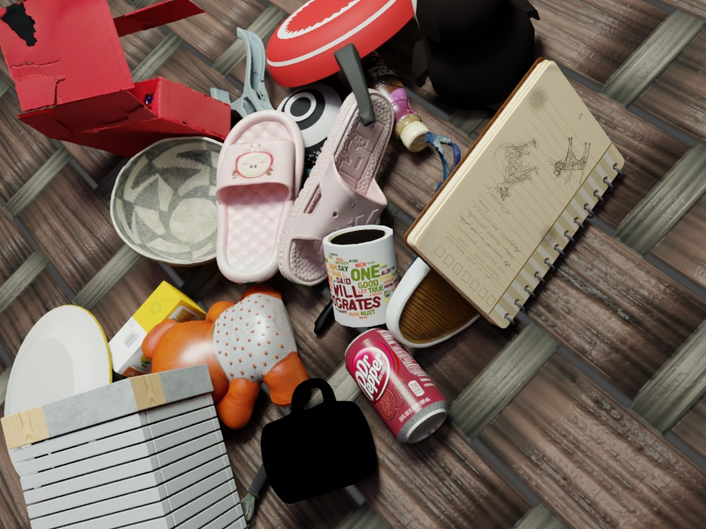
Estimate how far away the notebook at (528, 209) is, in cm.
70.4
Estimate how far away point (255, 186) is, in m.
0.805
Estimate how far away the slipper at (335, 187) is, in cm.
80.3
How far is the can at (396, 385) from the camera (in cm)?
73.0
